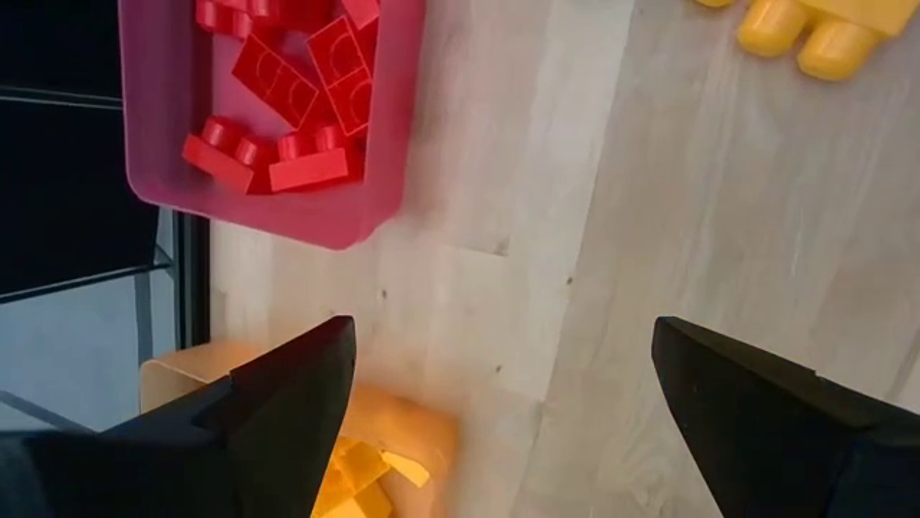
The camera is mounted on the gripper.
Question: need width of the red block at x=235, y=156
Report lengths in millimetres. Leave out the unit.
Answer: 36

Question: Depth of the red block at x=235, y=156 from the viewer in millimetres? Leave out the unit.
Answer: 331

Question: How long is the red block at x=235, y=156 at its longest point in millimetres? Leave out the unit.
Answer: 57

